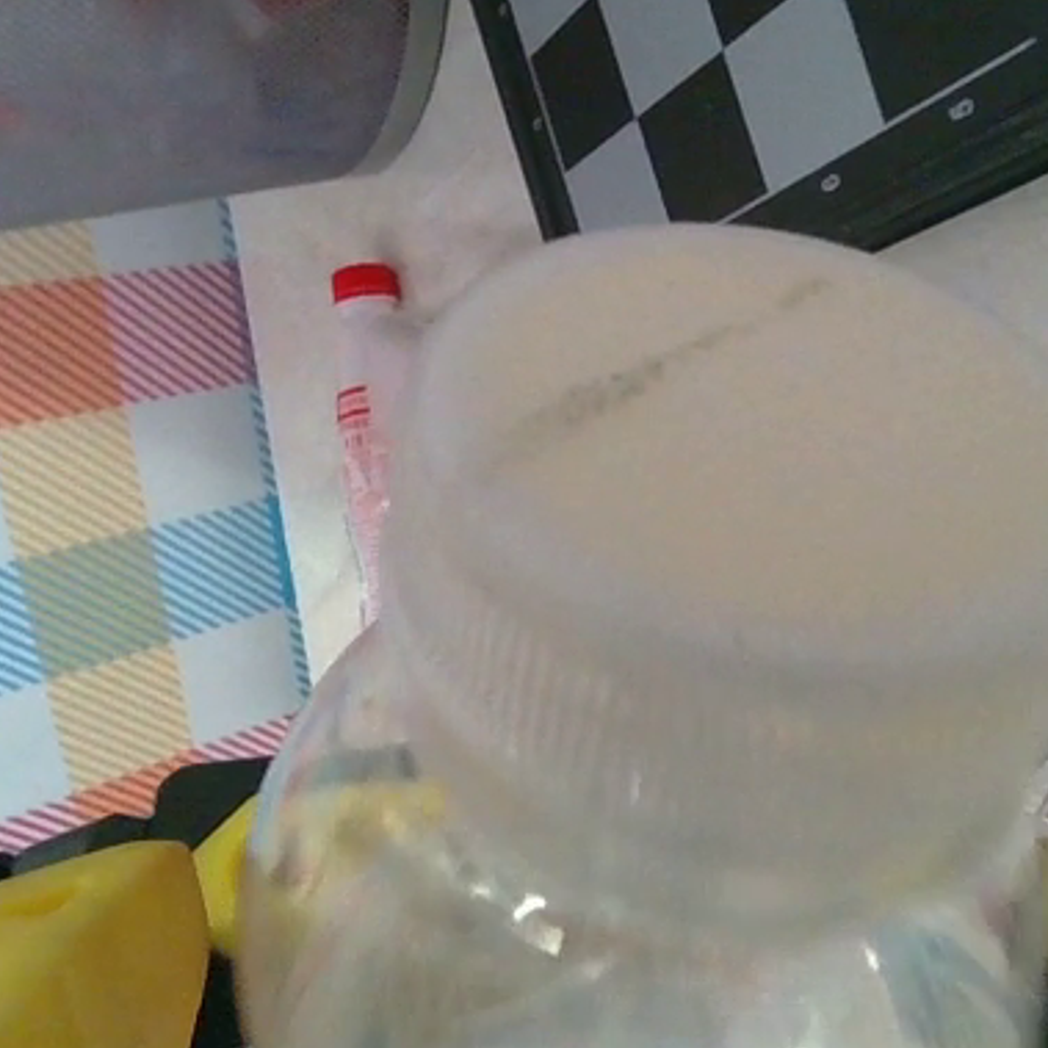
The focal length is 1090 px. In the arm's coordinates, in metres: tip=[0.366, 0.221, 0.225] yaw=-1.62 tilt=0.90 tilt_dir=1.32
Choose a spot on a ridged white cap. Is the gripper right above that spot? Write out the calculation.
Ridged white cap: pixel (753, 540)
Spot straight below the gripper: (604, 897)
Error right in the image ≈ 0.013 m
Error up in the image ≈ 0.035 m
Image right, in the arm's axes = (cos(yaw), sin(yaw)) = (cos(-1.62), sin(-1.62)) = (-0.049, -0.999)
Image up, in the arm's axes = (-sin(yaw), cos(yaw)) = (0.999, -0.049)
Move = error right * image right + error up * image up = 0.013 * (-0.049, -0.999) + 0.035 * (0.999, -0.049) = (0.034, -0.015) m
Target = tip + move = (0.366, 0.221) + (0.034, -0.015) = (0.400, 0.206) m
Distance to move = sqrt(0.034^2 + (-0.015)^2) = 0.037 m
Lined up (within 0.02 m)? 0.037 >= 0.02, so no
